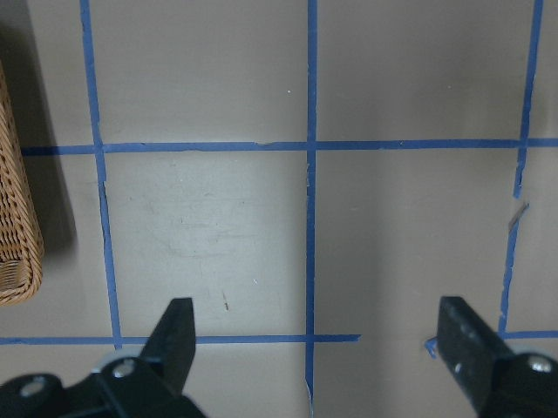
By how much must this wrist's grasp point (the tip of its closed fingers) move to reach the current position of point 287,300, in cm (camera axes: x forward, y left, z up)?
(33.4, 1.0, -7.4)

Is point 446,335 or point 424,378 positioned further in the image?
point 424,378

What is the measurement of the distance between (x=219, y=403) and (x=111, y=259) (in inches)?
9.02

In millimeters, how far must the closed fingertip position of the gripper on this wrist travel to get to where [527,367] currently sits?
77

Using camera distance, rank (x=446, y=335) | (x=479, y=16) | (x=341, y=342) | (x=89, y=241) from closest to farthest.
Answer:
(x=446, y=335) < (x=479, y=16) < (x=89, y=241) < (x=341, y=342)

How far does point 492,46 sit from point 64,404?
0.482 m

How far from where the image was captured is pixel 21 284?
0.422m

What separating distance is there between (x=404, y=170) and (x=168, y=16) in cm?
30.1

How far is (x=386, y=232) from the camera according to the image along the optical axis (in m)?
0.475

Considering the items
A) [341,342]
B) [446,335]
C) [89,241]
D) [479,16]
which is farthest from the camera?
[341,342]

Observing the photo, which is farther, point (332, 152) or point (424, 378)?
point (424, 378)

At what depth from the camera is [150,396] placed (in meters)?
0.085

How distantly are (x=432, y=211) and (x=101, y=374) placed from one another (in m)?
0.431

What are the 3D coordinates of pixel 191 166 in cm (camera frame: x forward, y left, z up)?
(45.7, 10.6, 4.6)

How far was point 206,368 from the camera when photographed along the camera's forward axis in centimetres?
51.2

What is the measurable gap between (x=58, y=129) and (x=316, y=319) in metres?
0.367

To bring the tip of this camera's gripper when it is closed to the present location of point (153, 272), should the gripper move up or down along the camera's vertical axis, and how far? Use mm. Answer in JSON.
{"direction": "down", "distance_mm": 38}

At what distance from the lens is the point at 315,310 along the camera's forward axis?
49.6 cm

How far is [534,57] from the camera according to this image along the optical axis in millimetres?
433

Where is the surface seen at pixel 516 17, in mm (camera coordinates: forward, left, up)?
(424, -241, 199)

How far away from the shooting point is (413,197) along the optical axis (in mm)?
466

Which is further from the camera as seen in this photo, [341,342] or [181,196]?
[341,342]

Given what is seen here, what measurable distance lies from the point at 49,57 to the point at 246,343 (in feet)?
1.287

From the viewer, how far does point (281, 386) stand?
518mm

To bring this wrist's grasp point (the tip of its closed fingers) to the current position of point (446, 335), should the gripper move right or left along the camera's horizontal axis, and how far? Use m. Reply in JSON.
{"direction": "right", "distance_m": 0.043}

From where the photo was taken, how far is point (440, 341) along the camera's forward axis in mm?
143

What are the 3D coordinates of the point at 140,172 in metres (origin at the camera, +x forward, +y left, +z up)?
(0.458, 0.163, 0.039)
